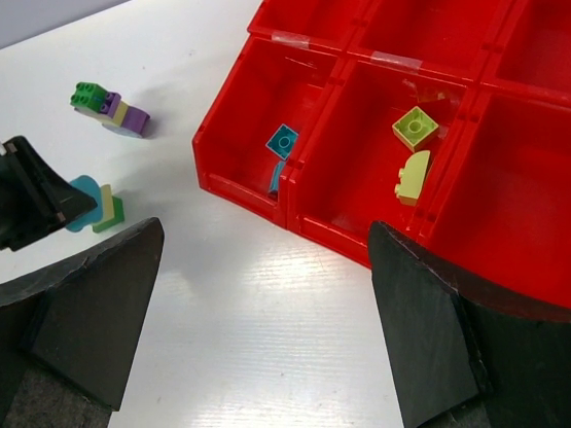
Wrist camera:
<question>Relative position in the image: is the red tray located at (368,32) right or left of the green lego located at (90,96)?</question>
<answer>right</answer>
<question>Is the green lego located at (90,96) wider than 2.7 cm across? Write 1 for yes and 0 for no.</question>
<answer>1</answer>
